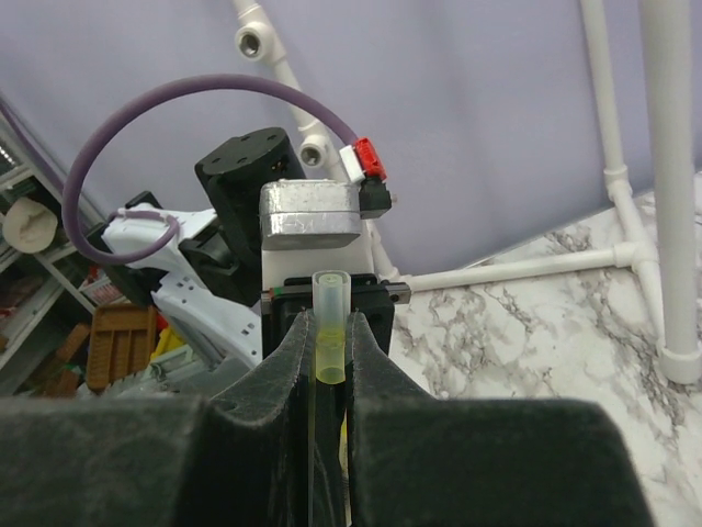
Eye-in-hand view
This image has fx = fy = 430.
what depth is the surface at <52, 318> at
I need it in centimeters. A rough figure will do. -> 239 centimeters.
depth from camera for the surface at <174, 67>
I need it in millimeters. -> 565 millimeters.
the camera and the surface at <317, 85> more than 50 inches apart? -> No.
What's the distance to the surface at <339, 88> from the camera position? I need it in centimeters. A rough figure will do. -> 61 centimeters.
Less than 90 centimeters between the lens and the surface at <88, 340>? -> No.
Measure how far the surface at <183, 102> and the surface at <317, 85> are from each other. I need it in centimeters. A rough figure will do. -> 19 centimeters.
